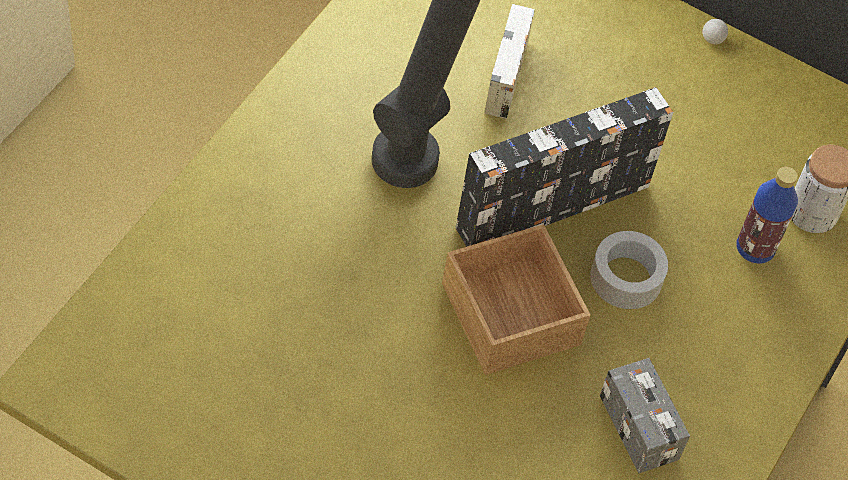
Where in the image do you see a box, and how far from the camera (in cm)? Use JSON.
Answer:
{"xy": [509, 61], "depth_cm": 291.8}

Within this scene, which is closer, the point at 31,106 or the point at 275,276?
the point at 275,276

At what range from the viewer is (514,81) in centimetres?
289.7

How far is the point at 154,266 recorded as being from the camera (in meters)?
2.751

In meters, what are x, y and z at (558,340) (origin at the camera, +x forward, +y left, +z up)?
(2.697, -0.199, -0.149)

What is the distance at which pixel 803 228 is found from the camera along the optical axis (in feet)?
9.464

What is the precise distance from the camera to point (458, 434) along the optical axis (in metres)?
2.639

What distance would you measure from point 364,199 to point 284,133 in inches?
6.97

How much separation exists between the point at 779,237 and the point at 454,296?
51.2cm

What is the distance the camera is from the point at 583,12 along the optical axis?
3.106m

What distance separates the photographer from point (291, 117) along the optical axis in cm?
292.8

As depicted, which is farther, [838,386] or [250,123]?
[838,386]

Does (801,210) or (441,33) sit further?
(801,210)

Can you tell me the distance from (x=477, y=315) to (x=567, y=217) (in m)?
0.297

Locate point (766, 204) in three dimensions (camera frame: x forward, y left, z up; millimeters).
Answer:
(2738, -514, 53)

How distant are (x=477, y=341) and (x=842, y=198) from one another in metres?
0.618

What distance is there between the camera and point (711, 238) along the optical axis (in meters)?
2.870

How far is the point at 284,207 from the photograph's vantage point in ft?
9.288
